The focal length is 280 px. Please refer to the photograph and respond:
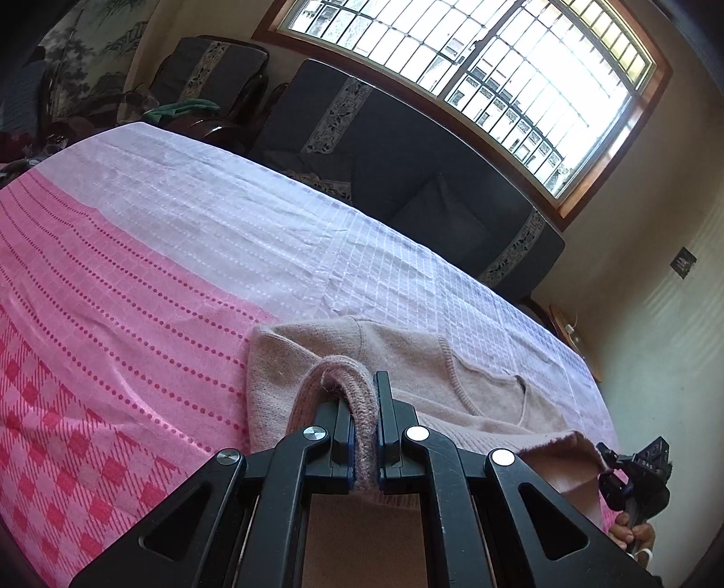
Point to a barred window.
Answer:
[498, 68]

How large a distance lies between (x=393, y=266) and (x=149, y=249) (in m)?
0.286

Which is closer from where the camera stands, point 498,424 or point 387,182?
point 498,424

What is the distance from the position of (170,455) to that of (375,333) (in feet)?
0.605

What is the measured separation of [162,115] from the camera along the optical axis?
1.848 ft

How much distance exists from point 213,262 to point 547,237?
4.810 feet

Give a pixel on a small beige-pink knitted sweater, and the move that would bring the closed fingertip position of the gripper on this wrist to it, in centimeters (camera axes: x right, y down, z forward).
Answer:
(407,362), offset (4.0, 1.6, 11.3)

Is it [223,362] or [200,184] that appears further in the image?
[200,184]

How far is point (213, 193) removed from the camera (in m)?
0.271

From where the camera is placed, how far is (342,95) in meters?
0.902

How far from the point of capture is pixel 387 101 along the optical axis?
2.998 ft

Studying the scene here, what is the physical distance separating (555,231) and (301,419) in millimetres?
1518

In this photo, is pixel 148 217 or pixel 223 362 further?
pixel 148 217

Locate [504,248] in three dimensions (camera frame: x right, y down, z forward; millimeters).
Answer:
(679, -279, 1197)

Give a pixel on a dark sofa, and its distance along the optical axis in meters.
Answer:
(407, 158), 1.027 meters

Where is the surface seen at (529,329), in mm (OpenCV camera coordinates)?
(355, 51, 516)

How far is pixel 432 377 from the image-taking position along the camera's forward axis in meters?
0.249

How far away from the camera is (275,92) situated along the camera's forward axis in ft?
2.974

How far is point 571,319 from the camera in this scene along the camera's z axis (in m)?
1.339

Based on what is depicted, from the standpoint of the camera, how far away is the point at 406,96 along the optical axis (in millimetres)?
1009
